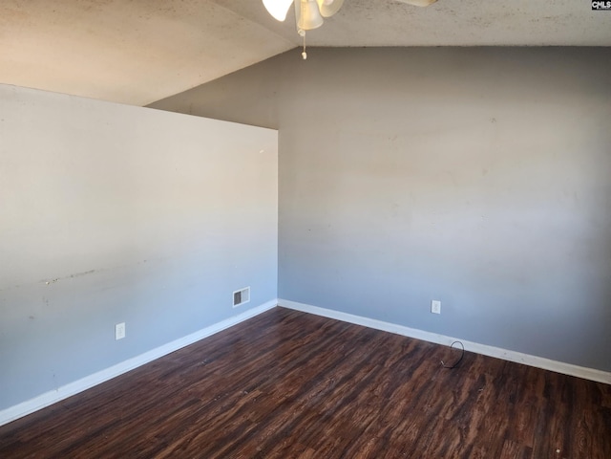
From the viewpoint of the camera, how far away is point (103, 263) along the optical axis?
8.96 feet

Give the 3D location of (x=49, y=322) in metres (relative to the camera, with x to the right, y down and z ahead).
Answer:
(-1.64, 0.60, 2.46)

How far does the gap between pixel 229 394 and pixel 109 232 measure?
1429 millimetres

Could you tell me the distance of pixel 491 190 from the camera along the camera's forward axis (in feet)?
10.4

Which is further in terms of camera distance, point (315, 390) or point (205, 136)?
point (205, 136)

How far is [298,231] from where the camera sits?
4.28m

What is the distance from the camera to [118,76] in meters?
4.00

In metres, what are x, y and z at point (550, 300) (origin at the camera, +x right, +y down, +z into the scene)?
(1.93, 0.56, 3.02)

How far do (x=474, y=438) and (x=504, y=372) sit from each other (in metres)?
0.97

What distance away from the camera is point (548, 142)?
2.92 metres

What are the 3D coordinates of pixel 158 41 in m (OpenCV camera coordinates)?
(-1.28, -1.64, 3.35)

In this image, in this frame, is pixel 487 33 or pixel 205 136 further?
pixel 205 136

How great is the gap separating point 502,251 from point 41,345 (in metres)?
3.43

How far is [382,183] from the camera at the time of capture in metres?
3.69

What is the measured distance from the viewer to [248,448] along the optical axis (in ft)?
7.03

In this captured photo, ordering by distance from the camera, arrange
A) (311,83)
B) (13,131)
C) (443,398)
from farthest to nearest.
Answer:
(311,83), (443,398), (13,131)

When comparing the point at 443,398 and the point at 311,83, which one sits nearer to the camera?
the point at 443,398

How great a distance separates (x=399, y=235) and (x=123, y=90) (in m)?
3.54

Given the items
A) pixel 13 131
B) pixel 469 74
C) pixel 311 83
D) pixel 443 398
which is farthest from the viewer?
pixel 311 83

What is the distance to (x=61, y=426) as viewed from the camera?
2.28m

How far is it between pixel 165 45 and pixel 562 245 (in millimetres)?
3730

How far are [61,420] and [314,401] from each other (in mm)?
1572

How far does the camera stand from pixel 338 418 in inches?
95.2
